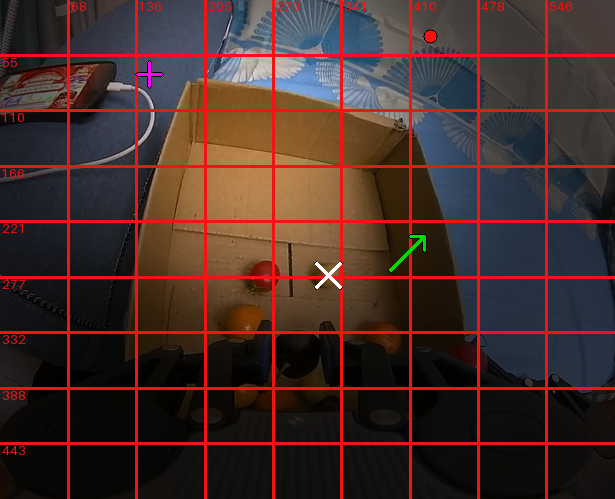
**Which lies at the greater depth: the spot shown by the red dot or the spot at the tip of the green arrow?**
spot shown by the red dot

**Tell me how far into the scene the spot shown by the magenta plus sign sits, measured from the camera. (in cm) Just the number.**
25.8

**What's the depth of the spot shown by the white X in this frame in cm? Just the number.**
32.8

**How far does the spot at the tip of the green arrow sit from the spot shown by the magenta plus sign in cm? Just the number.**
36.0

